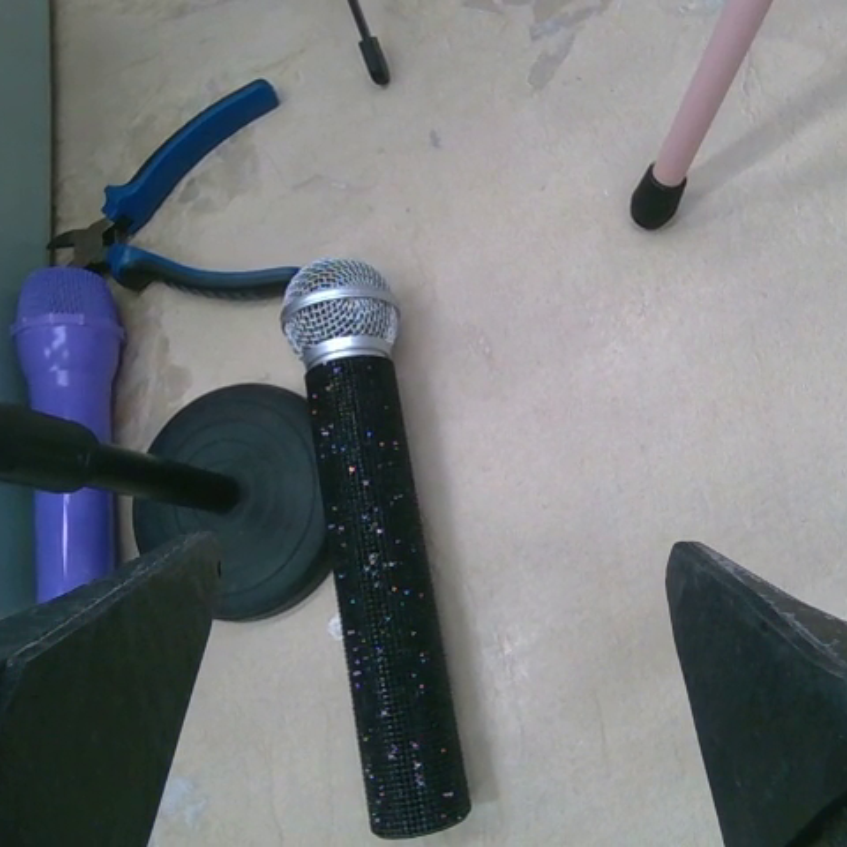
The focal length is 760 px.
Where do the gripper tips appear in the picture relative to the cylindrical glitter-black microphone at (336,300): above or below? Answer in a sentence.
The gripper tips appear below the cylindrical glitter-black microphone at (336,300) in the picture.
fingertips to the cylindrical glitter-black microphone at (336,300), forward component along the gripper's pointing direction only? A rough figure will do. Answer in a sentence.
The axial distance from the jaws to the cylindrical glitter-black microphone at (336,300) is 17 cm.
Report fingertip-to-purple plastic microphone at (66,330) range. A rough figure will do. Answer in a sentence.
The distance separating the purple plastic microphone at (66,330) from the fingertips is 29 cm.
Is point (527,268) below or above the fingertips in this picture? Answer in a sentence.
Point (527,268) appears above the fingertips in the picture.
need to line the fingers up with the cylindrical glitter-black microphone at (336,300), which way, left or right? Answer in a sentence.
Measured against the claw, the cylindrical glitter-black microphone at (336,300) lies left.
